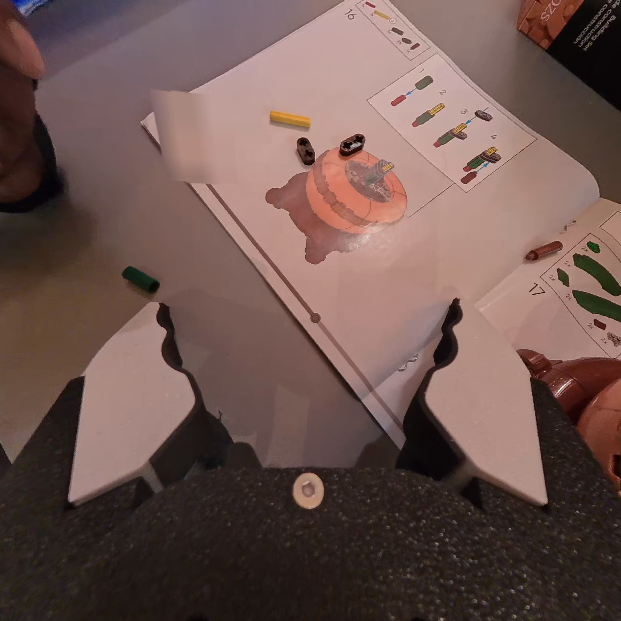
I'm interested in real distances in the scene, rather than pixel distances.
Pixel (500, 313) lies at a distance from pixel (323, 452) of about 0.112 m.
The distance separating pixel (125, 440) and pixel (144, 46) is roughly 0.228 m.
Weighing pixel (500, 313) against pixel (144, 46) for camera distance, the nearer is pixel (500, 313).
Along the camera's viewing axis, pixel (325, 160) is 0.149 m out.
